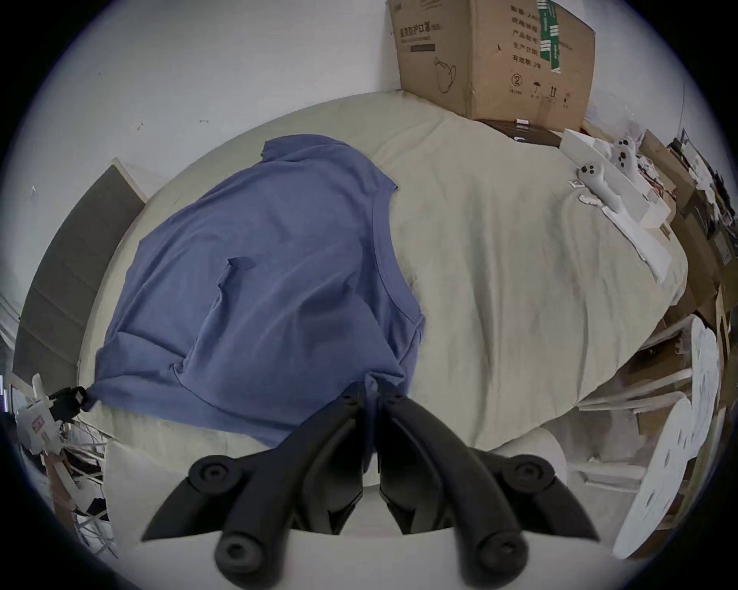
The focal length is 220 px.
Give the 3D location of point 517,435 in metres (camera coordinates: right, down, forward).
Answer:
(0.114, 0.107, 0.119)

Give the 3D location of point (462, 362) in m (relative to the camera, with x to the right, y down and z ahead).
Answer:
(0.072, 0.051, 0.154)

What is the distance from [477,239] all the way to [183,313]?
14.63 inches

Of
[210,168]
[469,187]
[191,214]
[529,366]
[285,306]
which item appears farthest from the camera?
[210,168]

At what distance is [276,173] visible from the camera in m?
0.330

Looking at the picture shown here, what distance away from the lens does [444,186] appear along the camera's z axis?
25.8cm

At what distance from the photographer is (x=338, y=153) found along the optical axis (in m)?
0.317

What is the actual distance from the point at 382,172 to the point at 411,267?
0.184m

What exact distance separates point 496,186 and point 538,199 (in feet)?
0.221

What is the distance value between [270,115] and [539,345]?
3.904 feet

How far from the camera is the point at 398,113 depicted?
453 mm

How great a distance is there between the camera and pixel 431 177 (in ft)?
0.890

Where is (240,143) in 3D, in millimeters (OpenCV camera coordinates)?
(-488, -579, 602)

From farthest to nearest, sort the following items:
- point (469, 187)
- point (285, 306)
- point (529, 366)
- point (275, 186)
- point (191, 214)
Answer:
1. point (191, 214)
2. point (275, 186)
3. point (469, 187)
4. point (285, 306)
5. point (529, 366)

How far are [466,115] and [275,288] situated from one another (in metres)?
0.629

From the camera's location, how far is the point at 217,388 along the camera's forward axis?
0.507 ft

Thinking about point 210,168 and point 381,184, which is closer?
point 381,184

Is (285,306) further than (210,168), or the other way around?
(210,168)

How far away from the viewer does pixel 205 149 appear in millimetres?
716

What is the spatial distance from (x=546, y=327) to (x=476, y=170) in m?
0.250

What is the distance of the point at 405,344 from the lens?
6.57 inches

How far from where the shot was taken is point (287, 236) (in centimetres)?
24.8

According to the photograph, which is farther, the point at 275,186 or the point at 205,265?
the point at 275,186
